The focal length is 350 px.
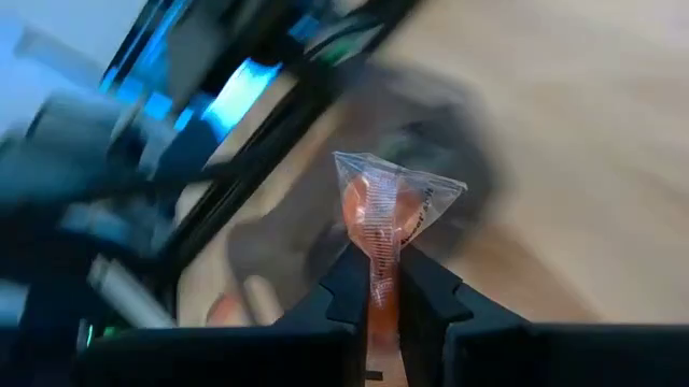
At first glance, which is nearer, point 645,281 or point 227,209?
point 645,281

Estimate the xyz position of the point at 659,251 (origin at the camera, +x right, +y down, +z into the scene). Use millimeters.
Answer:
(152, 28, 171)

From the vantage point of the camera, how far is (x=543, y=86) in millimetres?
246

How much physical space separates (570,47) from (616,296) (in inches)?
6.71

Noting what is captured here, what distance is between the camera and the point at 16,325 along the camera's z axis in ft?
1.71

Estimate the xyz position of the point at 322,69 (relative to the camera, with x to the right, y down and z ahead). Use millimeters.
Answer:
(-32, -140, 390)

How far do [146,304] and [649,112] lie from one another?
55.3 cm

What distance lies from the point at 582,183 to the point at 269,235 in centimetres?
24.8

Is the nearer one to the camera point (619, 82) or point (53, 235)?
point (619, 82)

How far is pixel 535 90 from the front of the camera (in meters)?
0.25

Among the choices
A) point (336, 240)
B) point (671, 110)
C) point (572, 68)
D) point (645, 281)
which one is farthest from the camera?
point (336, 240)

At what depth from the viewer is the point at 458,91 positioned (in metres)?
0.30

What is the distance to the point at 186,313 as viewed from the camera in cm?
46.0

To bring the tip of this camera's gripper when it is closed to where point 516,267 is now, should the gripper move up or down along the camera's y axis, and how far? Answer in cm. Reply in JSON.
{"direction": "down", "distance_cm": 2.6}

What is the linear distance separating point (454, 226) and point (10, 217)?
45.8 centimetres

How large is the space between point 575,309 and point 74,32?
3166mm

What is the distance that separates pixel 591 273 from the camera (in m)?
0.18

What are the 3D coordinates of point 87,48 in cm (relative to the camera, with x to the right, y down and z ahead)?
(-183.3, -101.7, 240.5)

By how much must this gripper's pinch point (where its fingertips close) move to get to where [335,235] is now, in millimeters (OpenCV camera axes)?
(-25, 19, 213)

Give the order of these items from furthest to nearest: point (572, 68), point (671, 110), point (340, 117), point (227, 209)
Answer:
point (227, 209) > point (340, 117) > point (572, 68) > point (671, 110)

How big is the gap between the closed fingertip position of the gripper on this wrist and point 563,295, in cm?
13.8

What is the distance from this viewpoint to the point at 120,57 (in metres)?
2.48

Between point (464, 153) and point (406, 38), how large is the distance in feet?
0.57

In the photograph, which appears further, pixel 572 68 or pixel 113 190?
pixel 113 190

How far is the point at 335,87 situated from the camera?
1.328 feet

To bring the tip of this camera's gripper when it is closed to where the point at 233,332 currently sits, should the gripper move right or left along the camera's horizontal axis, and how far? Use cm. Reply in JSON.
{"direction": "left", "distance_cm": 2.2}

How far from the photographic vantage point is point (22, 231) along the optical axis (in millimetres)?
390
